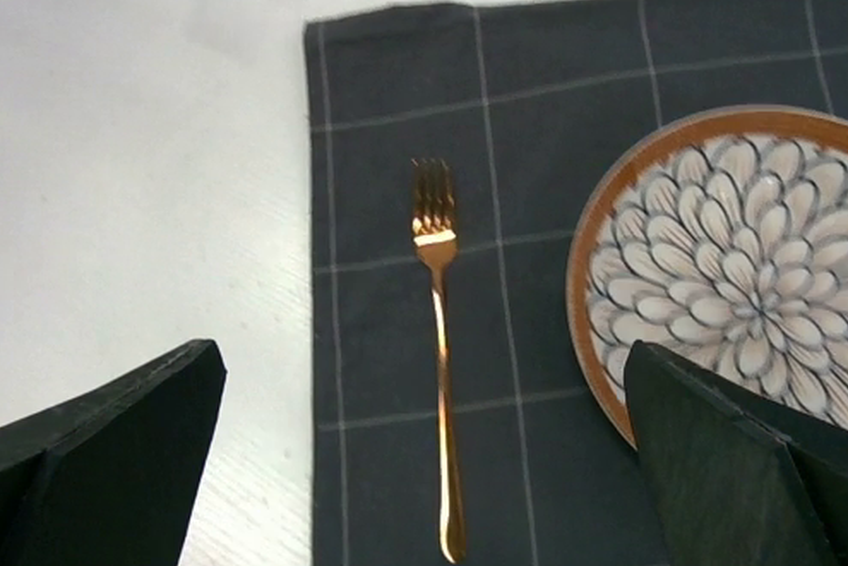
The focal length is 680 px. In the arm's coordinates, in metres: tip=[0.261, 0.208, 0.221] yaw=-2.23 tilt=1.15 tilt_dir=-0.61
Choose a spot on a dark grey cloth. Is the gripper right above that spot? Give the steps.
Dark grey cloth: pixel (562, 108)
Going straight down, the gripper lands at: (467, 416)
Gap right in the image ≈ 0.058 m
Gap up in the image ≈ 0.175 m
Image right, in the arm's axes = (cos(yaw), sin(yaw)) = (cos(-2.23), sin(-2.23)) = (-0.612, -0.790)
Image up, in the arm's axes = (-sin(yaw), cos(yaw)) = (0.790, -0.612)
Move = gap right × image right + gap up × image up = 0.058 × (-0.612, -0.790) + 0.175 × (0.790, -0.612) = (0.103, -0.153) m
Goal = tip + move = (0.261, 0.208) + (0.103, -0.153) = (0.364, 0.055) m
Length of the move = √(0.103² + (-0.153)²) = 0.184 m
Lined up (within 0.02 m)? 0.184 ≥ 0.02, so no
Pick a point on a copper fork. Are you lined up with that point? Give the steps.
Copper fork: pixel (441, 367)
Going straight down, the gripper lands at: (467, 416)
Gap right in the image ≈ -0.015 m
Gap up in the image ≈ 0.025 m
Image right, in the arm's axes = (cos(yaw), sin(yaw)) = (cos(-2.23), sin(-2.23)) = (-0.612, -0.790)
Image up, in the arm's axes = (-sin(yaw), cos(yaw)) = (0.790, -0.612)
Move = gap right × image right + gap up × image up = -0.015 × (-0.612, -0.790) + 0.025 × (0.790, -0.612) = (0.029, -0.003) m
Goal = tip + move = (0.261, 0.208) + (0.029, -0.003) = (0.290, 0.205) m
Length of the move = √(0.029² + (-0.003)²) = 0.029 m
Lined up (within 0.02 m)? 0.029 ≥ 0.02, so no
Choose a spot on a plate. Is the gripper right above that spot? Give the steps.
Plate: pixel (768, 282)
Going straight down, the gripper lands at: (467, 416)
Gap right in the image ≈ 0.159 m
Gap up in the image ≈ 0.068 m
Image right, in the arm's axes = (cos(yaw), sin(yaw)) = (cos(-2.23), sin(-2.23)) = (-0.612, -0.790)
Image up, in the arm's axes = (-sin(yaw), cos(yaw)) = (0.790, -0.612)
Move = gap right × image right + gap up × image up = 0.159 × (-0.612, -0.790) + 0.068 × (0.790, -0.612) = (-0.044, -0.167) m
Goal = tip + move = (0.261, 0.208) + (-0.044, -0.167) = (0.217, 0.041) m
Length of the move = √((-0.044)² + (-0.167)²) = 0.173 m
Lined up (within 0.02 m)? 0.173 ≥ 0.02, so no
